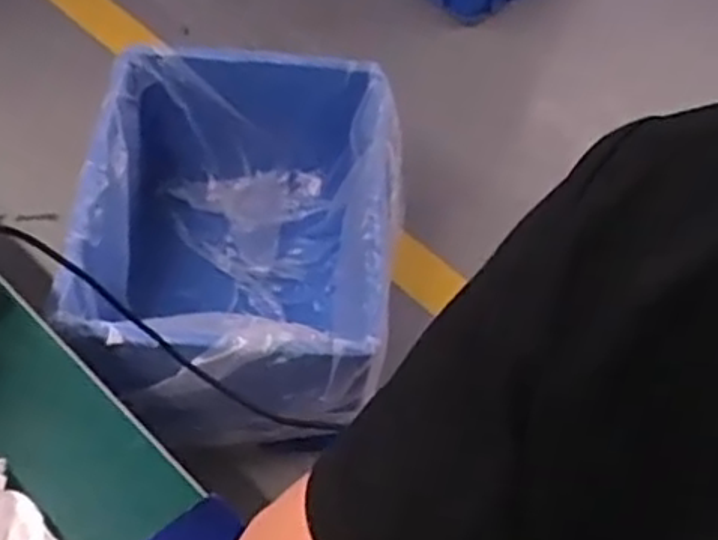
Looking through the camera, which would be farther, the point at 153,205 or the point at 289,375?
the point at 153,205

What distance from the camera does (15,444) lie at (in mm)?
505

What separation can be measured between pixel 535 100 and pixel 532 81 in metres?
0.037

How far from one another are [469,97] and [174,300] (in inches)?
29.10

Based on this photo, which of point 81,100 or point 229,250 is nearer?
point 229,250

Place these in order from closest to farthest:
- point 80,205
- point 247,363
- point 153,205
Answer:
1. point 247,363
2. point 80,205
3. point 153,205

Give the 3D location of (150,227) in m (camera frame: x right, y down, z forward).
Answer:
(-0.360, -0.073, 1.533)

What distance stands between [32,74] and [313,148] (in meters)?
0.651

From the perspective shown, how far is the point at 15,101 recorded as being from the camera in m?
1.777

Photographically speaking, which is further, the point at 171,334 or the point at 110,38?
the point at 110,38

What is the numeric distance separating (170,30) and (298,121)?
0.711 metres

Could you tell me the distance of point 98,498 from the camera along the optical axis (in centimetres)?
49.6

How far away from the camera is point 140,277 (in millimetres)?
1444

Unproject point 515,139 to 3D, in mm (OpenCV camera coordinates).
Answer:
(311, -260, 1815)

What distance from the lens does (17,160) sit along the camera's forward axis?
69.71 inches

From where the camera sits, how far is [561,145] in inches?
71.29

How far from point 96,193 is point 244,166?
0.387 m

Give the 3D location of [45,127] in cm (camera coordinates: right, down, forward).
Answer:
(-63.3, -28.9, 178.6)

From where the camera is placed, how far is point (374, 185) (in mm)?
1232

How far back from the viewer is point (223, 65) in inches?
56.07

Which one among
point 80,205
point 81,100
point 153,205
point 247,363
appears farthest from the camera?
point 81,100

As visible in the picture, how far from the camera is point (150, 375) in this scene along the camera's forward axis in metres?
1.125

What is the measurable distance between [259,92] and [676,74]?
81.0 centimetres
